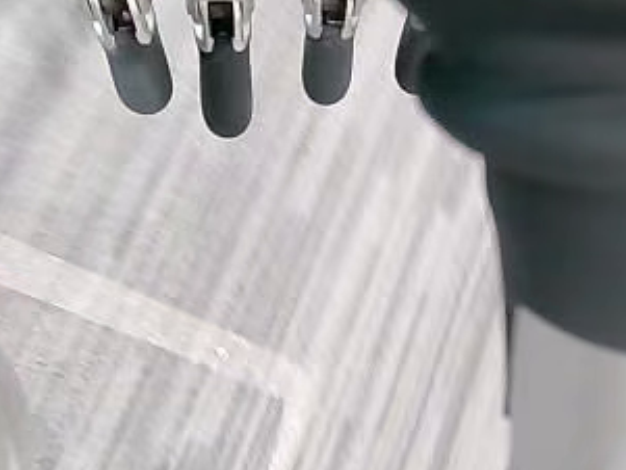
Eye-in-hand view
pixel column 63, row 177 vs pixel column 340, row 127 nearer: pixel column 63, row 177
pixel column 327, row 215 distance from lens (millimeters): 669
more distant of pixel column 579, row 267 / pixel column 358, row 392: pixel column 358, row 392
